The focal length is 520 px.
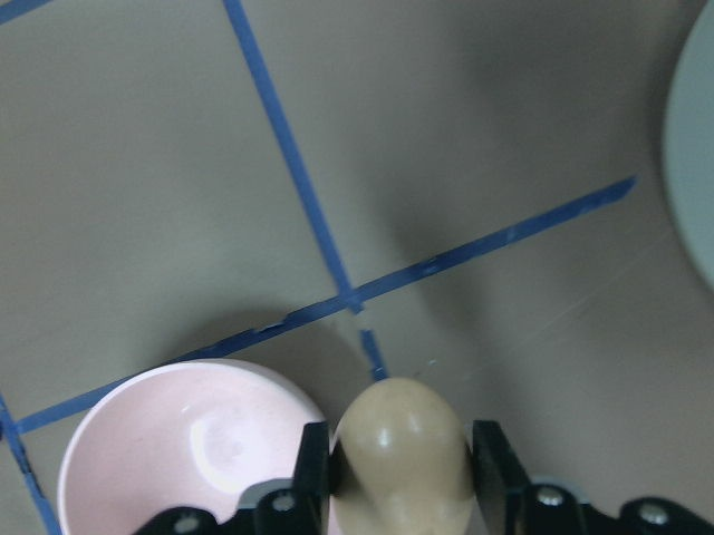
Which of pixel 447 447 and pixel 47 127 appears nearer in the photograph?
pixel 447 447

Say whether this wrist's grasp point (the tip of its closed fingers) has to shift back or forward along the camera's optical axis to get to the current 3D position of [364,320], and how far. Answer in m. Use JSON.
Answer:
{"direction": "forward", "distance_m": 0.126}

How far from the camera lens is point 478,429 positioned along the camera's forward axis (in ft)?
0.48

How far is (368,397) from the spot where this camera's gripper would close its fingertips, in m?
0.02

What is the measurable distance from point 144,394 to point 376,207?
0.504ft

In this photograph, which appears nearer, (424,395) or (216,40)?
(424,395)

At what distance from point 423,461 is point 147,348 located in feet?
0.68

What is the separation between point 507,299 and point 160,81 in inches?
8.87

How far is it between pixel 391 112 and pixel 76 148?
17.7cm

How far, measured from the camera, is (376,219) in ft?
0.93

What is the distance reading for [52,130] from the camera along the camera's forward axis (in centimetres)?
28.9

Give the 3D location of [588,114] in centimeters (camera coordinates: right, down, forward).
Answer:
(12.1, -8.2, 27.6)

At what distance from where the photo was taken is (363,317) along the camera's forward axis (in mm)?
286

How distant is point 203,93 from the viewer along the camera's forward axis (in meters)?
0.28

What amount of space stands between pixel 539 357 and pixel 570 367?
18 mm

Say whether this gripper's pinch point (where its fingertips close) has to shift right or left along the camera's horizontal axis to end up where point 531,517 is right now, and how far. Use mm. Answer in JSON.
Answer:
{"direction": "right", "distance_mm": 23}

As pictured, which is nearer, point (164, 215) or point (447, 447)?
point (447, 447)

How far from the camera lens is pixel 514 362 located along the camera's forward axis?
285 mm

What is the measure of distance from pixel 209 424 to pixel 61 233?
0.14 meters

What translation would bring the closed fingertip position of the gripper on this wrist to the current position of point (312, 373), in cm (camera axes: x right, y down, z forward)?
(-3.9, 0.2, 13.0)

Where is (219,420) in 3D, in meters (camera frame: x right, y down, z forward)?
(-0.078, 0.085, 0.283)

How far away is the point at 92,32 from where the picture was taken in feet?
0.93

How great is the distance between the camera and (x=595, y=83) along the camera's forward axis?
0.28 meters

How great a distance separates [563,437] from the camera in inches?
11.33

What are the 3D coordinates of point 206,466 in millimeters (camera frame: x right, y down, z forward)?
(-85, 110, 284)
